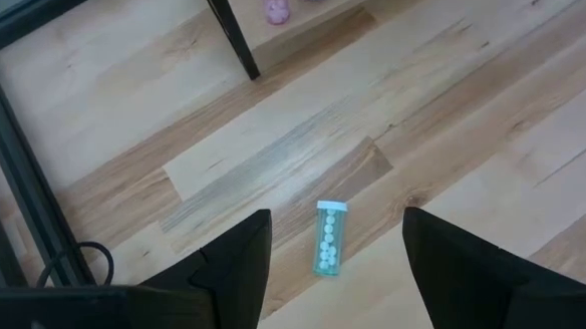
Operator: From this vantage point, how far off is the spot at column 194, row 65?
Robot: 35.3cm
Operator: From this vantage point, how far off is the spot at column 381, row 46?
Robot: 33.8cm
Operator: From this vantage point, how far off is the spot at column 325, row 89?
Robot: 33.2cm
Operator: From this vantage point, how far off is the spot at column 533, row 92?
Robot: 31.1cm
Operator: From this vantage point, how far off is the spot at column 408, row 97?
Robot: 32.2cm
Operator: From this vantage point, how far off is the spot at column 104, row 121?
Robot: 34.7cm
